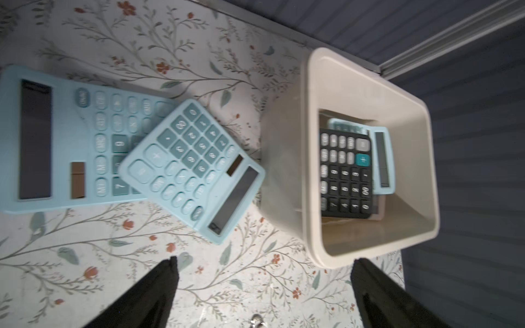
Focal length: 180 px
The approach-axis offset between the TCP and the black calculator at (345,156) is 0.178 m.
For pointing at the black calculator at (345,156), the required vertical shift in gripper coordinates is down.
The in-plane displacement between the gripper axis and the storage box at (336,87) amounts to 0.102 m right and 0.062 m up.
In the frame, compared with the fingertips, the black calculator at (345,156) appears higher.
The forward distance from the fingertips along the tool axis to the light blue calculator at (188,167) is 0.136 m.
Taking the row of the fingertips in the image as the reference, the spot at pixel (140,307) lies below it.
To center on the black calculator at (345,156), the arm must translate right.
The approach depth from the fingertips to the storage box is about 0.208 m.
